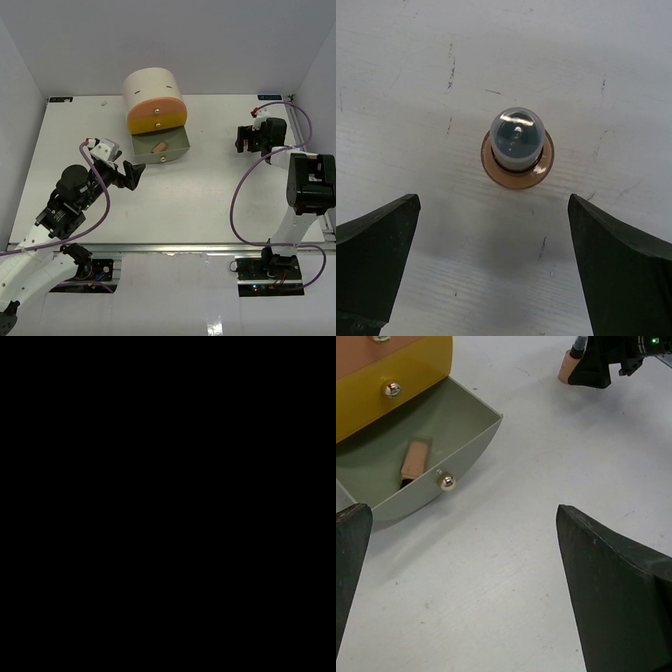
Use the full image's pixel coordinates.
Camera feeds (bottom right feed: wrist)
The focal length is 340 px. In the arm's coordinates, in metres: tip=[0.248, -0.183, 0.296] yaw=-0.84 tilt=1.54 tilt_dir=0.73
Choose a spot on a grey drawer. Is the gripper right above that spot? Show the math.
Grey drawer: at (368, 458)
Where the gripper would land: (446, 644)
Gap right in the image: about -0.121 m
Gap up in the image: about 0.224 m
Image right, in the arm's axes = (cos(yaw), sin(yaw)) = (cos(-0.84), sin(-0.84)) = (0.667, -0.745)
Image up, in the arm's axes = (-sin(yaw), cos(yaw)) = (0.745, 0.667)
Move = gap right * image right + gap up * image up = -0.121 * (0.667, -0.745) + 0.224 * (0.745, 0.667) = (0.086, 0.240) m
New position = tip + move = (0.248, -0.183) + (0.086, 0.240) = (0.334, 0.057) m
Distance to move = sqrt(0.086^2 + 0.240^2) = 0.255 m
Lined up (within 0.02 m)? 0.255 >= 0.02, so no
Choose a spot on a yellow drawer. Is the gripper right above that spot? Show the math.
Yellow drawer: at (368, 393)
Where the gripper would land: (446, 644)
Gap right in the image: about -0.104 m
Gap up in the image: about 0.225 m
Image right, in the arm's axes = (cos(yaw), sin(yaw)) = (cos(-0.84), sin(-0.84)) = (0.667, -0.745)
Image up, in the arm's axes = (-sin(yaw), cos(yaw)) = (0.745, 0.667)
Move = gap right * image right + gap up * image up = -0.104 * (0.667, -0.745) + 0.225 * (0.745, 0.667) = (0.098, 0.228) m
New position = tip + move = (0.248, -0.183) + (0.098, 0.228) = (0.346, 0.045) m
Distance to move = sqrt(0.098^2 + 0.228^2) = 0.248 m
Lined up (within 0.02 m)? 0.248 >= 0.02, so no
